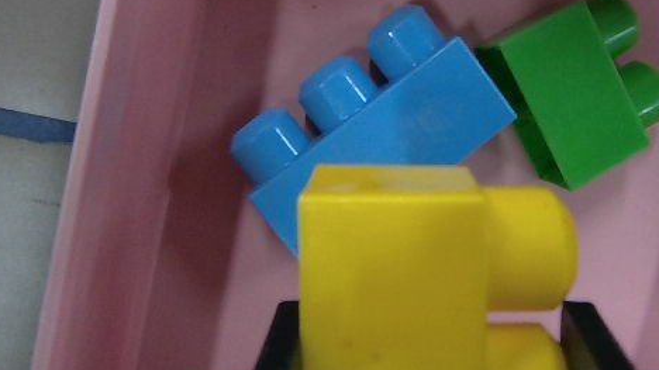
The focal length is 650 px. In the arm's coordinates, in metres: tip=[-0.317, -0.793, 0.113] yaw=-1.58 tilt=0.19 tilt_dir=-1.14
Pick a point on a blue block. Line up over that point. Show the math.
Blue block: pixel (440, 106)
Spot straight below the gripper: (443, 328)
Gap right in the picture ≈ 0.019 m
Gap up in the picture ≈ 0.050 m
Picture right, in the arm's axes = (cos(yaw), sin(yaw)) = (cos(-1.58), sin(-1.58)) = (-0.009, -1.000)
Picture up, in the arm's axes = (-sin(yaw), cos(yaw)) = (1.000, -0.009)
Move = gap right × picture right + gap up × picture up = 0.019 × (-0.009, -1.000) + 0.050 × (1.000, -0.009) = (0.050, -0.019) m
Goal = tip + move = (-0.317, -0.793) + (0.050, -0.019) = (-0.267, -0.812) m
Length of the move = √(0.050² + (-0.019)²) = 0.053 m
Already lined up (within 0.02 m)? 0.053 ≥ 0.02, so no
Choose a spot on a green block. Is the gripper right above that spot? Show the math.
Green block: pixel (587, 111)
Spot straight below the gripper: (443, 328)
Gap right in the picture ≈ 0.076 m
Gap up in the picture ≈ 0.047 m
Picture right, in the arm's axes = (cos(yaw), sin(yaw)) = (cos(-1.58), sin(-1.58)) = (-0.009, -1.000)
Picture up, in the arm's axes = (-sin(yaw), cos(yaw)) = (1.000, -0.009)
Move = gap right × picture right + gap up × picture up = 0.076 × (-0.009, -1.000) + 0.047 × (1.000, -0.009) = (0.046, -0.076) m
Goal = tip + move = (-0.317, -0.793) + (0.046, -0.076) = (-0.271, -0.869) m
Length of the move = √(0.046² + (-0.076)²) = 0.089 m
Lined up (within 0.02 m)? 0.089 ≥ 0.02, so no
